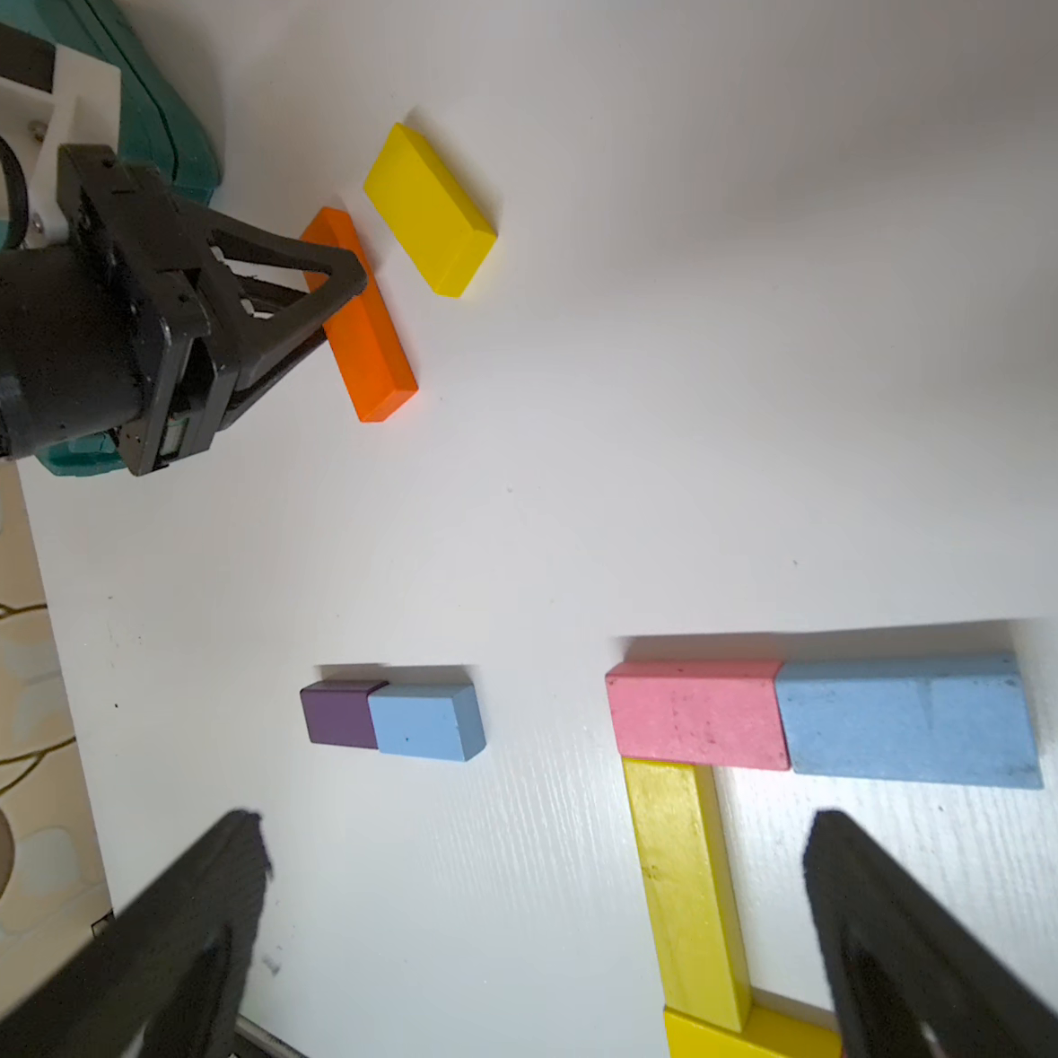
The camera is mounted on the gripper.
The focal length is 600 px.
distance camera the purple block at (335, 701)
[centimeters] Just the number. Answer: 30.8
Which is farther away in this picture, the corner yellow block at (431, 214) or the light blue block at (424, 715)? Answer: light blue block
To pick up the corner yellow block at (431, 214), how wide is it across? [centimeters] Just the number. Answer: 3.2
How much is the width of the light blue block at (424, 715)? [centimeters] Just the number. Answer: 3.1
Which is nearer to the camera, would you say: the grey-blue block at (909, 719) or the pink block at (694, 712)? Answer: grey-blue block
